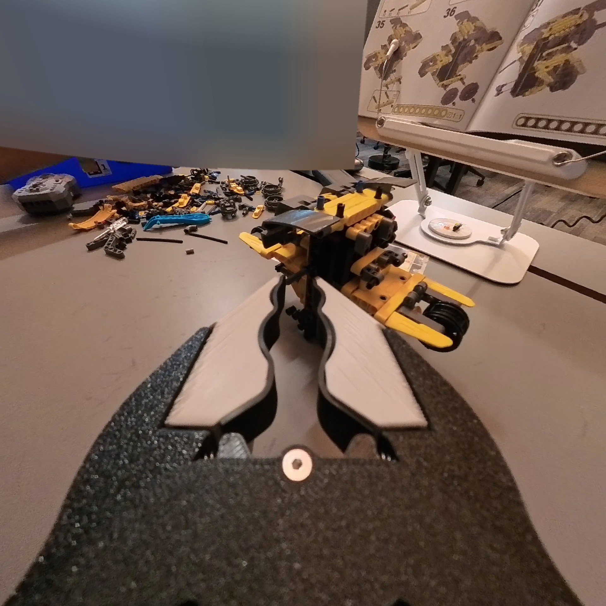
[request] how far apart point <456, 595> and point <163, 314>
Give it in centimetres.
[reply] Looks like 28.0 centimetres.
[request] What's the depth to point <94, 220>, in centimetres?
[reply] That's 39.0 centimetres.
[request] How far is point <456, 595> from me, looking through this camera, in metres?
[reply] 0.037 metres.
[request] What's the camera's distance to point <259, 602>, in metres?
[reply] Point <259, 602> sits about 0.037 metres away.
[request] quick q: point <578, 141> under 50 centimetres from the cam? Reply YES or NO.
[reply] YES.
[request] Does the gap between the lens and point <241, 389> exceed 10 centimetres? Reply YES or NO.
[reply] NO.
